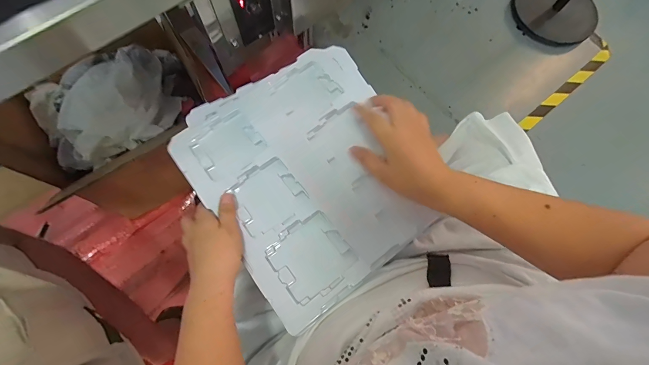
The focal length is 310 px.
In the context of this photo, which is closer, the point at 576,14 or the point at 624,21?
the point at 576,14

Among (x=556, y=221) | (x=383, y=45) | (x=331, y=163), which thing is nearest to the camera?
(x=556, y=221)

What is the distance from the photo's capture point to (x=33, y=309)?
0.412m

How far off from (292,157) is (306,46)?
82.7cm

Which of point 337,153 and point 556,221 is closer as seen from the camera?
point 556,221

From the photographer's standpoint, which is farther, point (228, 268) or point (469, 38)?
point (469, 38)

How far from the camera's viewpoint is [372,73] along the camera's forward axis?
1216 millimetres

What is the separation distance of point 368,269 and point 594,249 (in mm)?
217

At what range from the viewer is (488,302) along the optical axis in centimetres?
22.4

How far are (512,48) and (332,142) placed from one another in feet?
3.898

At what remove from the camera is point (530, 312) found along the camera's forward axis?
0.194m

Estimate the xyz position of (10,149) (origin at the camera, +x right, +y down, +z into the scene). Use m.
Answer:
(-0.608, -0.064, 0.615)

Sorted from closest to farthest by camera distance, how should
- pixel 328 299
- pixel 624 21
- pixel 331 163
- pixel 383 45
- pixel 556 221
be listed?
pixel 556 221 → pixel 328 299 → pixel 331 163 → pixel 383 45 → pixel 624 21

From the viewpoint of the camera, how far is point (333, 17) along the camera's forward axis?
3.991 ft

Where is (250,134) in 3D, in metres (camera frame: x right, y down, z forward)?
(-0.107, -0.069, 0.455)

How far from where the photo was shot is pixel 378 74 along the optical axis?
121.1 centimetres

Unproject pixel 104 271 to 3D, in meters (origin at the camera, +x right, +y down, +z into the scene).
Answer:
(-0.636, 0.256, 0.916)

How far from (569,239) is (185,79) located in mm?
873

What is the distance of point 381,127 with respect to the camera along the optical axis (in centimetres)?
36.2

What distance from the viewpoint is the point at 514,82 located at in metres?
1.193

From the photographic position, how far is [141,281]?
950mm

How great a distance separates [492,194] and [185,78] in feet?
2.625

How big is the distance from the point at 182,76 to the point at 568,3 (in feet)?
4.789
